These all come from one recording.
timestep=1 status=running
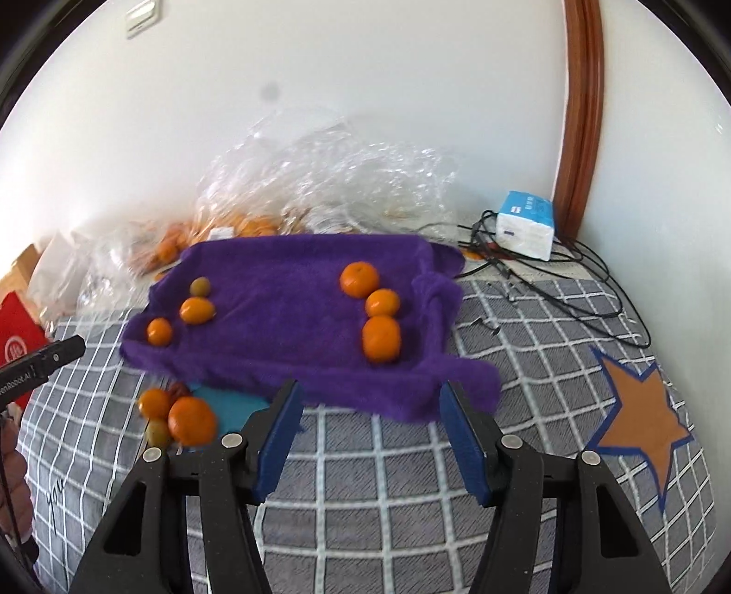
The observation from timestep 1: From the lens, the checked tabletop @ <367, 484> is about 0.16 m away.
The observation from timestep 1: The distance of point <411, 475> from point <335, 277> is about 0.23 m.
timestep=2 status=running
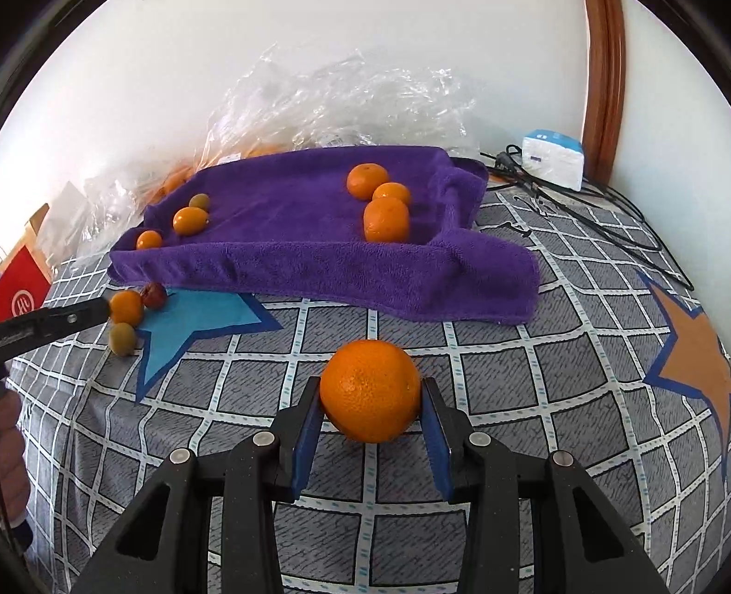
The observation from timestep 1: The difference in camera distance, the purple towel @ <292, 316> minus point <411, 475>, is 0.12 m.
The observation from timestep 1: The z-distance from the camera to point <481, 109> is 0.38 m.
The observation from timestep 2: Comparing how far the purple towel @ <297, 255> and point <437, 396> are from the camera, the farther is the purple towel @ <297, 255>.
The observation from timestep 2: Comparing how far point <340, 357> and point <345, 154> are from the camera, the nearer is point <340, 357>.
